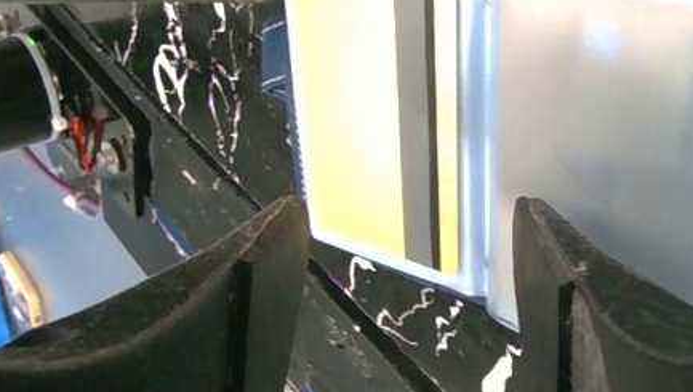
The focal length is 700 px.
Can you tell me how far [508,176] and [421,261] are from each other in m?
0.047

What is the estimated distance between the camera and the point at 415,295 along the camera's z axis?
231 millimetres

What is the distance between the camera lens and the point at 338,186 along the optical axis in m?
0.211

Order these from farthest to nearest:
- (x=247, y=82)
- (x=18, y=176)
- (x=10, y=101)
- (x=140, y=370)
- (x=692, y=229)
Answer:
(x=18, y=176) → (x=10, y=101) → (x=247, y=82) → (x=692, y=229) → (x=140, y=370)

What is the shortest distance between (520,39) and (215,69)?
165mm

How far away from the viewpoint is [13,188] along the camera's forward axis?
2.091ft

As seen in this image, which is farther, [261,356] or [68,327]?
[261,356]

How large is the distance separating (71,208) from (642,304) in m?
0.492

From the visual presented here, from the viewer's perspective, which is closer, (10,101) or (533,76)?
(533,76)

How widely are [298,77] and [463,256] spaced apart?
2.75 inches

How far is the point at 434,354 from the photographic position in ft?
0.768

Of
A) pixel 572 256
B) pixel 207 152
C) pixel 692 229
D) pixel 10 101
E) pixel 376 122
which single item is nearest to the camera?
pixel 572 256

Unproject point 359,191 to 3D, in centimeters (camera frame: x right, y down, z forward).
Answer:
(0.4, -0.2, 20.6)

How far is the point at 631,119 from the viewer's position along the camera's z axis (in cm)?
13.3

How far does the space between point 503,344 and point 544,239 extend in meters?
0.102

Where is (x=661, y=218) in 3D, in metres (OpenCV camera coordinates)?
(0.066, 0.005, 0.139)

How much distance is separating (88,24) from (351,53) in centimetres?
23.8

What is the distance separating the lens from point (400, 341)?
24.8 centimetres

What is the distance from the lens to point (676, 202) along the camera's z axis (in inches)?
5.31

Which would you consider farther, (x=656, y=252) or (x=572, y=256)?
(x=656, y=252)

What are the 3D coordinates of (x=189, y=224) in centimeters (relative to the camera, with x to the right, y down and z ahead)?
(-7.8, 1.4, 37.1)

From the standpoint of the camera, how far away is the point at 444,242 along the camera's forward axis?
0.193 m

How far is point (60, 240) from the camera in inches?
22.75
